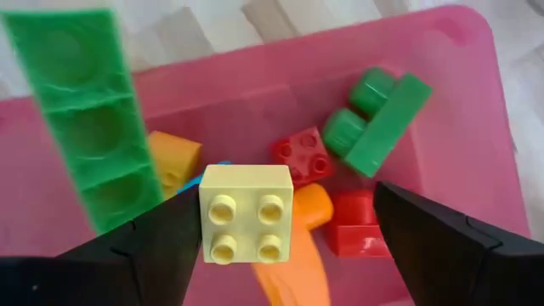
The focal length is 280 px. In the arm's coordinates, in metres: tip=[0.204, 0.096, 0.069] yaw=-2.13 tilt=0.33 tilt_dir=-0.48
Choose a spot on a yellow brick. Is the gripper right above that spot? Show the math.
Yellow brick: pixel (247, 213)
Going straight down, the gripper lands at: (296, 197)
Offset right in the picture ~ -0.018 m
Offset up in the picture ~ -0.004 m
Picture right, in the arm's axes = (cos(yaw), sin(yaw)) = (cos(-2.13), sin(-2.13)) = (-0.531, -0.848)
Picture up, in the arm's axes = (-sin(yaw), cos(yaw)) = (0.848, -0.531)
Move = offset right * picture right + offset up * picture up = -0.018 * (-0.531, -0.848) + (-0.004) * (0.848, -0.531) = (0.006, 0.017) m
Target = tip + move = (0.204, 0.096) + (0.006, 0.017) = (0.210, 0.113) m
Length of the move = sqrt(0.006**2 + 0.017**2) = 0.018 m
Lined up (within 0.02 m)? 0.018 < 0.02, so yes
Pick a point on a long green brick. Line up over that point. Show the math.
Long green brick: pixel (86, 127)
Going straight down, the gripper lands at: (296, 197)
Offset right in the picture ~ -0.087 m
Offset up in the picture ~ 0.027 m
Picture right, in the arm's axes = (cos(yaw), sin(yaw)) = (cos(-2.13), sin(-2.13)) = (-0.531, -0.848)
Picture up, in the arm's axes = (-sin(yaw), cos(yaw)) = (0.848, -0.531)
Move = offset right * picture right + offset up * picture up = -0.087 * (-0.531, -0.848) + 0.027 * (0.848, -0.531) = (0.069, 0.059) m
Target = tip + move = (0.204, 0.096) + (0.069, 0.059) = (0.273, 0.155) m
Length of the move = sqrt(0.069**2 + 0.059**2) = 0.091 m
Lined up already (within 0.02 m)? 0.091 >= 0.02, so no
